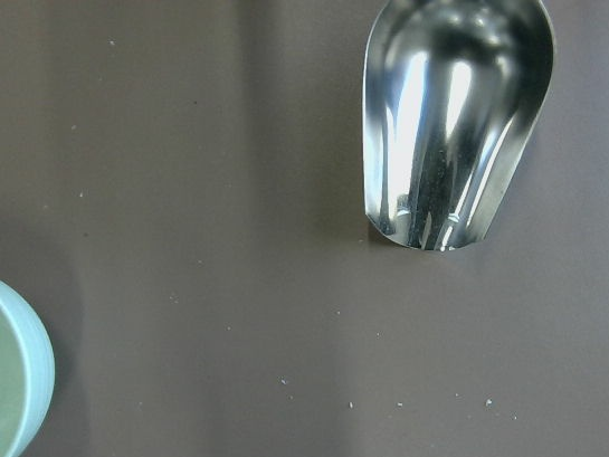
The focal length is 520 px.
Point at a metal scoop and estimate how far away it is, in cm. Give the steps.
Location: (458, 69)
Endpoints: (363, 125), (533, 125)
Size in pixels = 533 − 363 = 170 px
Physical size ≈ 9.1 cm
Distance = focal length × physical size ÷ size in pixels = 520 × 9.1 ÷ 170 = 27.8 cm
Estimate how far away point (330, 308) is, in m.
0.31
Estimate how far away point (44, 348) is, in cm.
28.9
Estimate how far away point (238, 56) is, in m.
0.31
